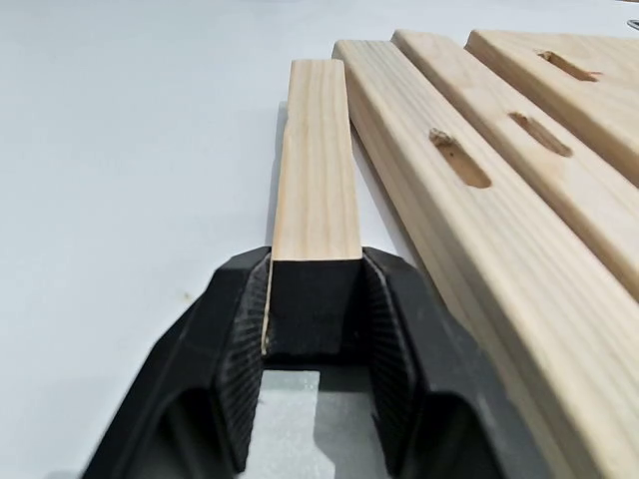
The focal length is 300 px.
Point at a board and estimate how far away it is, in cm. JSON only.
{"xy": [511, 269], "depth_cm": 8.2}
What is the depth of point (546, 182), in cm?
10.5
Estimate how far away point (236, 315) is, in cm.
6.3
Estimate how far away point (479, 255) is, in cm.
8.5
